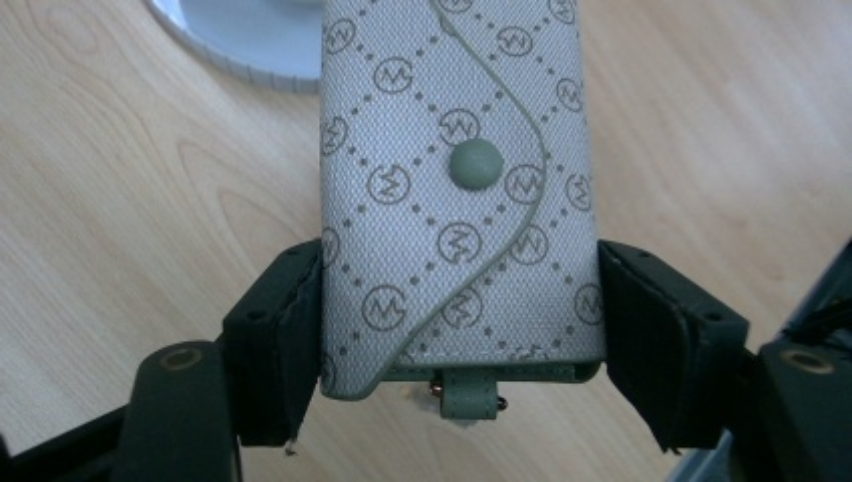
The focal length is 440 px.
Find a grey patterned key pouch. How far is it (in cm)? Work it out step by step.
Pixel: (463, 306)
Edge pixels: (324, 209), (591, 209)
Span in pixels = 591 - 324 = 267 px
True span ~ 5.3 cm
Distance = focal length * true span / span in pixels = 440 * 5.3 / 267 = 8.7 cm
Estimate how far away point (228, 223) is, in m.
0.198
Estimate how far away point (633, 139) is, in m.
0.257
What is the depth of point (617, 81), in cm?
25.8
